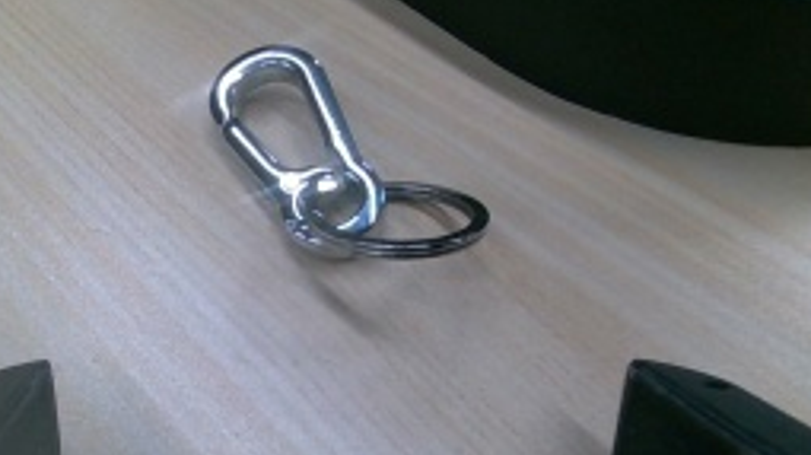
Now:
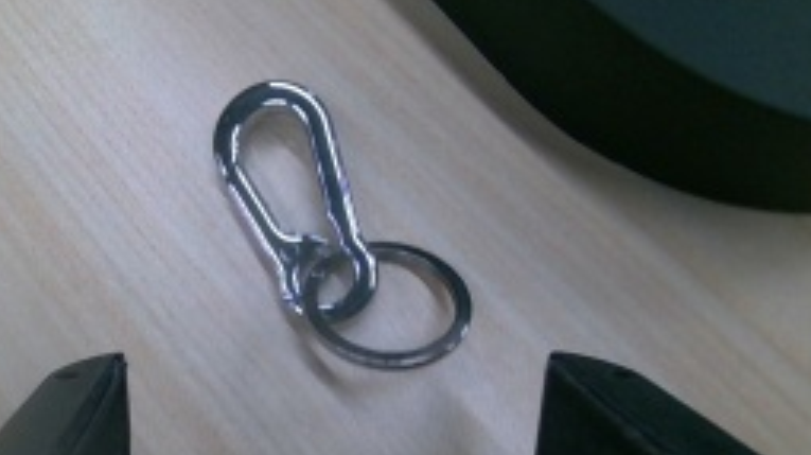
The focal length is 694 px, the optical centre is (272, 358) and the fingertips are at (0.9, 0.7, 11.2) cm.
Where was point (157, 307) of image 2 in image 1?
[153, 251]
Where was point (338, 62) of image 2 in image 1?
[326, 52]
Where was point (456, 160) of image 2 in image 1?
[451, 116]
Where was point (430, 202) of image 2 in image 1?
[430, 152]
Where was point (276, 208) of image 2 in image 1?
[273, 154]
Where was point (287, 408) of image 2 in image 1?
[298, 339]
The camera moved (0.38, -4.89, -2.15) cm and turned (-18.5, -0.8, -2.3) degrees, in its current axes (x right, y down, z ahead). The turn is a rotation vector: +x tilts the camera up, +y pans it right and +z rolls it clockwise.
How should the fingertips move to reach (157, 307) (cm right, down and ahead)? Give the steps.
Same point in image 1: (153, 251)
Lens distortion: small
With the camera's turn undone = (153, 251) rotated by (18.5, 0.8, 2.3) degrees = (160, -4)
Disparity in y = -4 - 307 = -311 px
Pixels from centre = -4 - 358 = -362 px
Depth = (focal length × move down - pixels from centre × move ahead) / disparity = (694 × (-4.89) - (-362) × (-2.15)) / (-311) = (-3393.66 - 778.3) / (-311) = -4171.96 / (-311) = 13.4 cm
Right of the camera = (x - centre x) × depth / focal length = (157 - 272) × 13.4 / 694 = -2.2 cm
Down from the camera = (y - centre y) × depth / focal length = (307 - 358) × 13.4 / 694 = -1.0 cm
From the fingertips = (right, down, depth) - fingertips = (-2.2, -1.0, 13.4) - (0.9, 0.7, 11.2) = (-3.1, -1.7, 2.2) cm
Between the fingers? no
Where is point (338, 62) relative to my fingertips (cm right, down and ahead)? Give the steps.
Same point in image 1: (326, 52)
Lens distortion: small
With the camera's turn undone = (326, 52) rotated by (18.5, 0.8, 2.3) degrees = (370, -271)
Disparity in y = -271 - 62 = -333 px
Pixels from centre = -271 - 358 = -629 px
Depth = (focal length × move down - pixels from centre × move ahead) / disparity = (694 × (-4.89) - (-629) × (-2.15)) / (-333) = (-3393.66 - 1352.35) / (-333) = -4746.01 / (-333) = 14.3 cm
Right of the camera = (x - centre x) × depth / focal length = (338 - 272) × 14.3 / 694 = 1.4 cm
Down from the camera = (y - centre y) × depth / focal length = (62 - 358) × 14.3 / 694 = -6.1 cm
From the fingertips = (right, down, depth) - fingertips = (1.4, -6.1, 14.3) - (0.9, 0.7, 11.2) = (0.5, -6.8, 3.1) cm
Between the fingers? no
